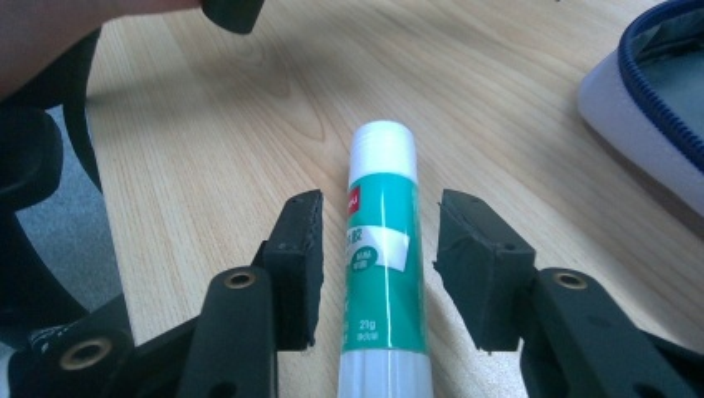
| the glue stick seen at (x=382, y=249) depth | 87 millimetres |
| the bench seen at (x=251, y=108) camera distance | 187 millimetres |
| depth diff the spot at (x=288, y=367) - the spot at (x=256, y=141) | -60 millimetres |
